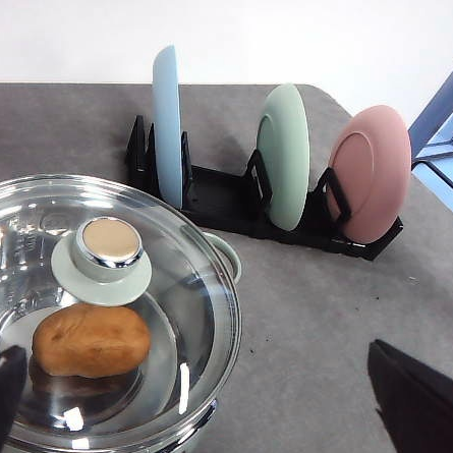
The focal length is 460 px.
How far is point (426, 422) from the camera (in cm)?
9.5
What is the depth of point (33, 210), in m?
0.39
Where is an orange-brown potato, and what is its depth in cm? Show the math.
Pixel: (93, 341)
Edges: (34, 336), (148, 345)
Span in pixels = sqrt((148 - 34)^2 + (345 - 336)^2) = 114 px
True span ≈ 9.2 cm
Distance = focal length * true span / span in pixels = 460 * 9.2 / 114 = 37.1 cm
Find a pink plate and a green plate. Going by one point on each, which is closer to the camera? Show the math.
Pink plate: at (371, 153), depth ≈ 62.5 cm
Green plate: at (283, 134), depth ≈ 56.8 cm
Comparison: 56.8 < 62.5
Closer: green plate
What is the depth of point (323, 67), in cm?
110.5
